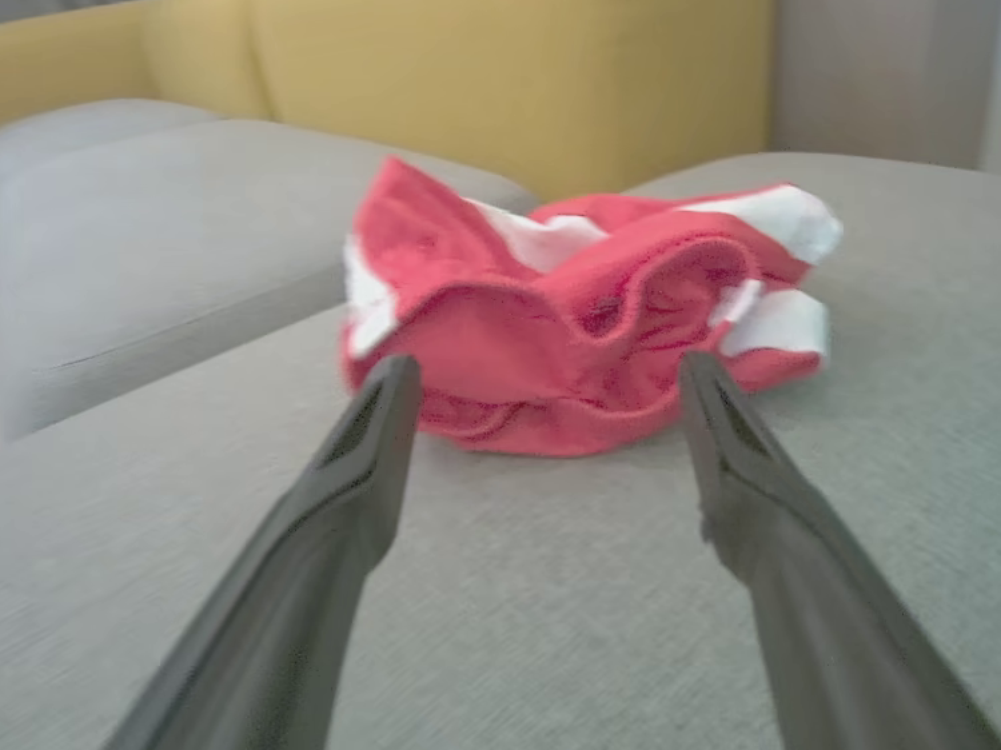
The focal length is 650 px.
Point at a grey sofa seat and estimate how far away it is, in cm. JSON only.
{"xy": [167, 210], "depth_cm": 73.9}
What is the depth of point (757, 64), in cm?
83.4
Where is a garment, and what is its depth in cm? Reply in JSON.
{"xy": [547, 307], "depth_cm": 22.3}
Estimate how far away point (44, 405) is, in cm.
50.1
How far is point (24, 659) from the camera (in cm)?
19.9
